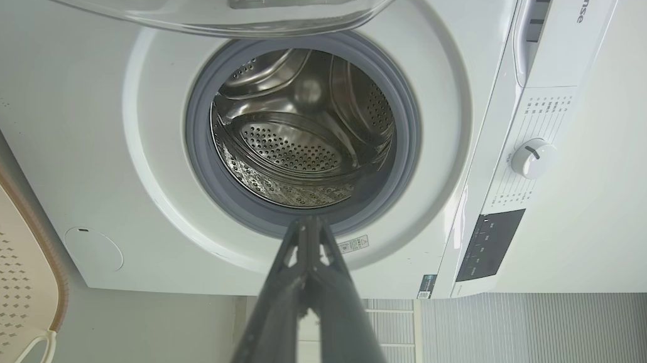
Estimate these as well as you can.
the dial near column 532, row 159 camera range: 43 cm
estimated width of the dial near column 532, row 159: 6 cm
